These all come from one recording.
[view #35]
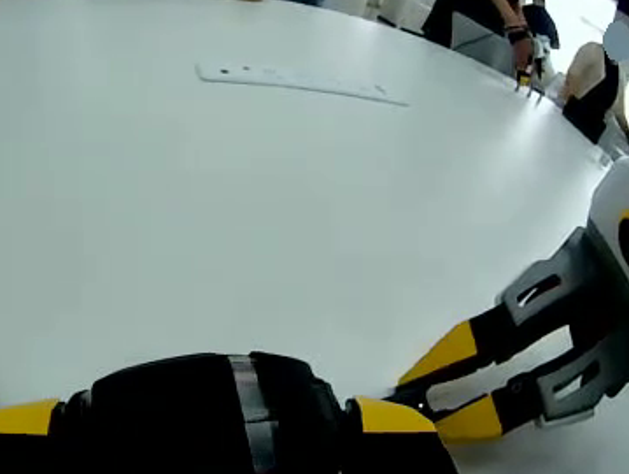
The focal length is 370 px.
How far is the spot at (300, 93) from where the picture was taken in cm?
41.7 cm
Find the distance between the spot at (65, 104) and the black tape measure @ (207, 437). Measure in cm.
33.4 cm
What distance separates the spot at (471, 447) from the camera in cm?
18.2 cm
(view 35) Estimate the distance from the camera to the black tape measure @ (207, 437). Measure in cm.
7.0 cm
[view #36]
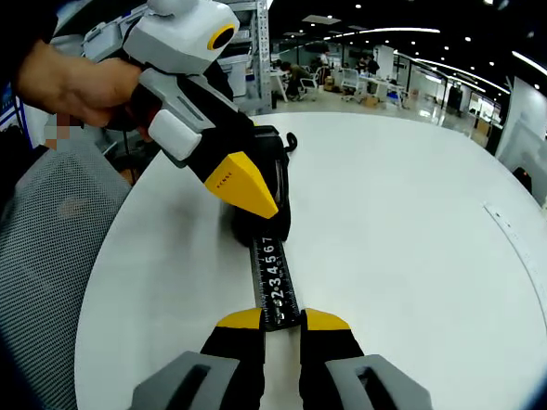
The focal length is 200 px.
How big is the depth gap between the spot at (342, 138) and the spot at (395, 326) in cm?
24.5 cm
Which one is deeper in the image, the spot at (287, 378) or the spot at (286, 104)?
the spot at (286, 104)
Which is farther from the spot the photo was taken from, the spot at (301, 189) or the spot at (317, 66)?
the spot at (317, 66)
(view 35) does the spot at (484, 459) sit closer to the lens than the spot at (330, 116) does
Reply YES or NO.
YES
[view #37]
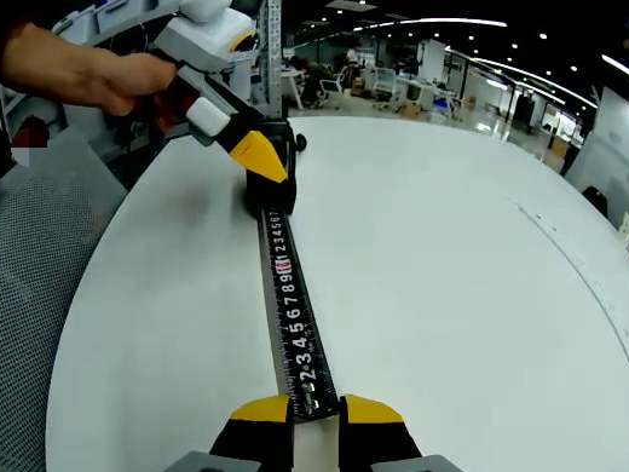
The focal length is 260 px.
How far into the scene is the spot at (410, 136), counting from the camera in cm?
50.2 cm
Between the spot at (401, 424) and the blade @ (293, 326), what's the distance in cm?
8.0 cm
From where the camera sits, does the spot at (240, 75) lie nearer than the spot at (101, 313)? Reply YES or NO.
NO
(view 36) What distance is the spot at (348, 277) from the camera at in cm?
14.1 cm
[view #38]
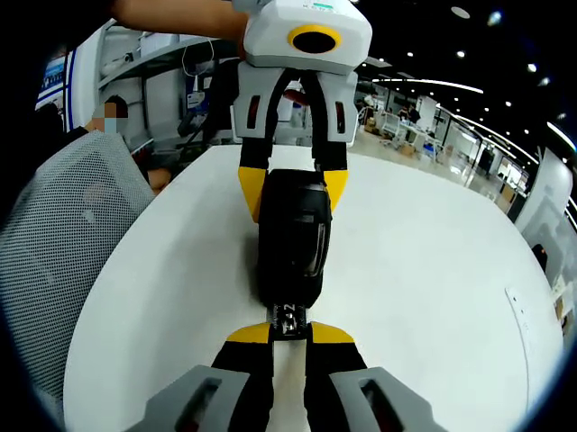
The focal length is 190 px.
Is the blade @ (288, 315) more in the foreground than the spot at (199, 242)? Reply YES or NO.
YES
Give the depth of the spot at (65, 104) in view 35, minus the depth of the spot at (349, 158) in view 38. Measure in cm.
-15.8 cm
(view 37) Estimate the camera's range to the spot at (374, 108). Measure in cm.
383.5 cm
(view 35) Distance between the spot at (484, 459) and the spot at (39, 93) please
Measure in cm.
47.8 cm
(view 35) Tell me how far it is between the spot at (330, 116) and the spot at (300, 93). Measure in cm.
5.3 cm
